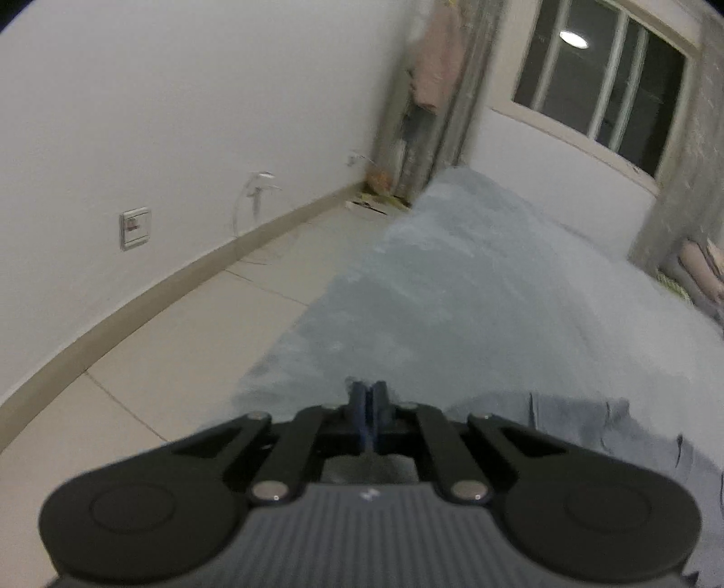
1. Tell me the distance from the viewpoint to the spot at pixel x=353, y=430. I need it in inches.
It's roughly 3.6 in from the lens.
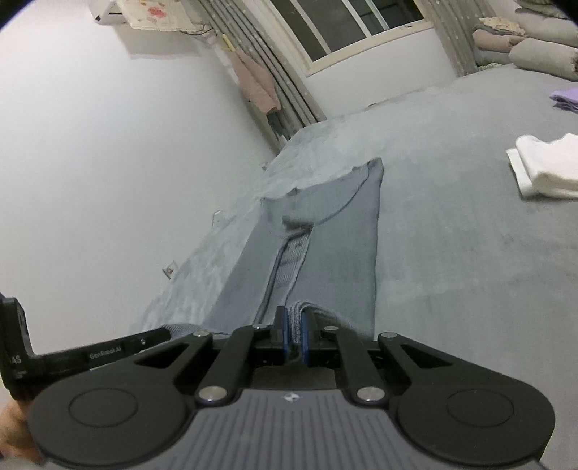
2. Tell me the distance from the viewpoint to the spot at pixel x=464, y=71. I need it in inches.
It's roughly 60.3 in from the lens.
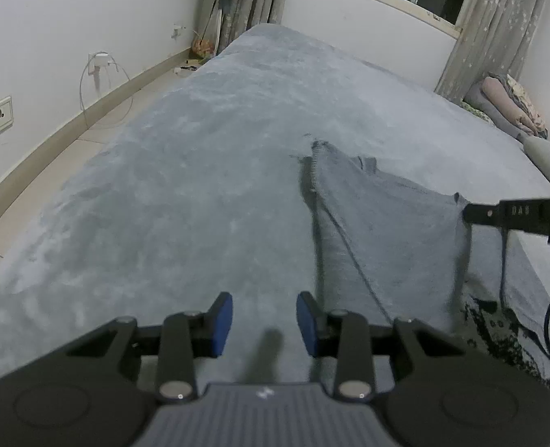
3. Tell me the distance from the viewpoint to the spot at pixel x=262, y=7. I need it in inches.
It's roughly 70.4 in from the lens.
